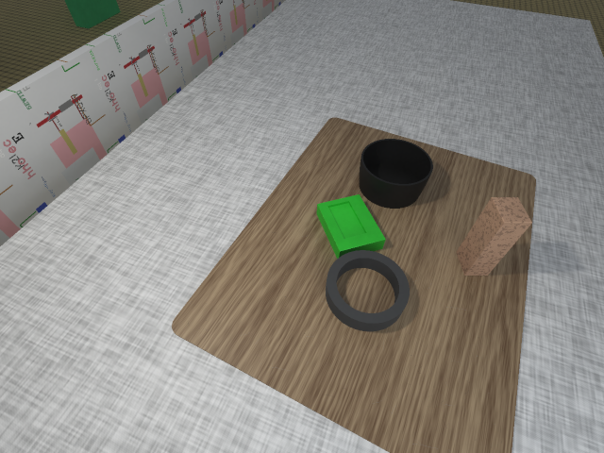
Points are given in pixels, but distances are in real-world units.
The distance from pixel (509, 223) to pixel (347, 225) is 19.4 cm.
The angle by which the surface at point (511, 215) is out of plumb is 90°.
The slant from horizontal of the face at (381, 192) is 86°.
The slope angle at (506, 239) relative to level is 90°.
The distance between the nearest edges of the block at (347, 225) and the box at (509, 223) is 10.2 cm.
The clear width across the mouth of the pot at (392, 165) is 10.1 cm.
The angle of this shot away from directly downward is 39°.
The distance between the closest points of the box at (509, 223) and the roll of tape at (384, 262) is 8.8 cm.
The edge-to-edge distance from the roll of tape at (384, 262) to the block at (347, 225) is 0.6 cm.
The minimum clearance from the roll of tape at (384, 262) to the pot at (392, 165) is 10.2 cm.
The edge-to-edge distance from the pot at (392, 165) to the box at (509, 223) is 9.5 cm.
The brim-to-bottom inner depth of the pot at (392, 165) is 4.6 cm.
